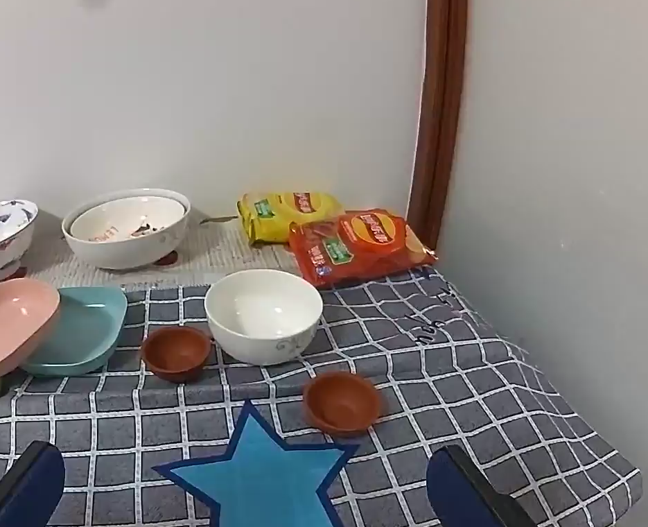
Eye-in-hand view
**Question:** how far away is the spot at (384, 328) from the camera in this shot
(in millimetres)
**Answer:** Roughly 504 millimetres.

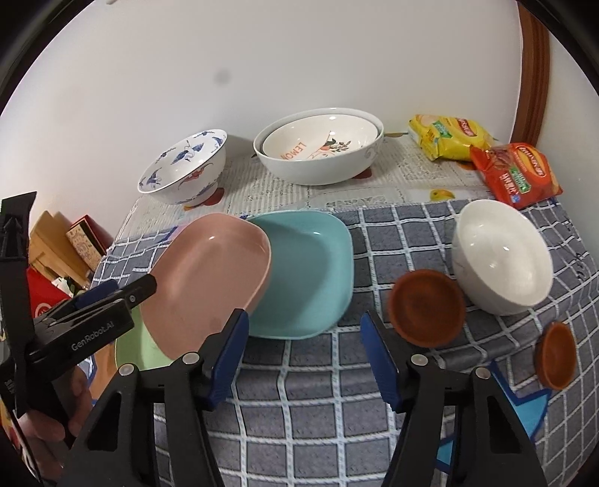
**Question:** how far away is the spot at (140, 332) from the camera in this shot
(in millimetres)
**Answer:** Roughly 231 millimetres.

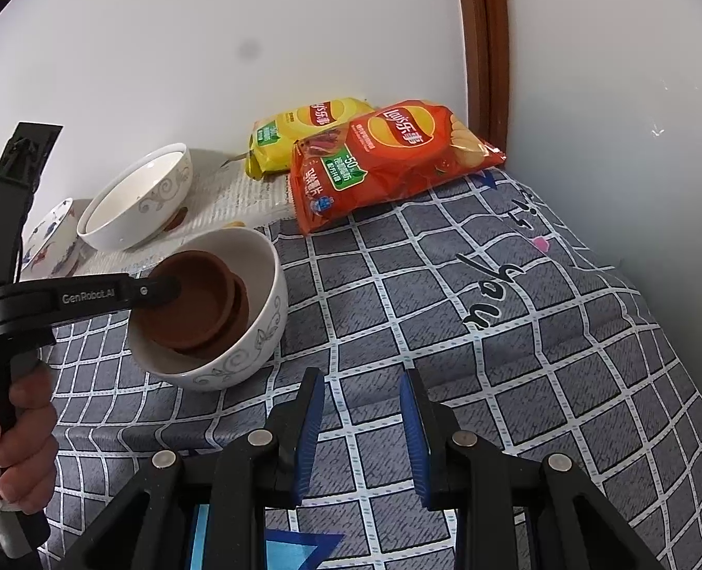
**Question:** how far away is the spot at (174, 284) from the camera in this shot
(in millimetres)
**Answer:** Roughly 199 millimetres.

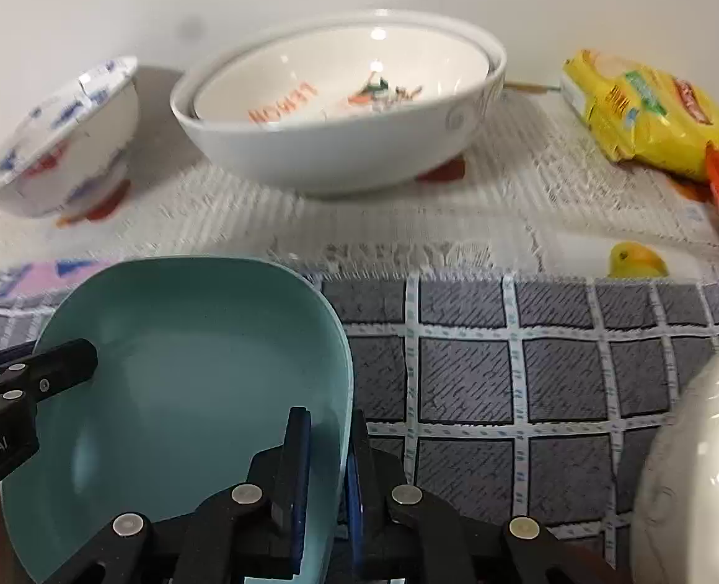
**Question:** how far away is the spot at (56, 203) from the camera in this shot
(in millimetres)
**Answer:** Roughly 208 millimetres.

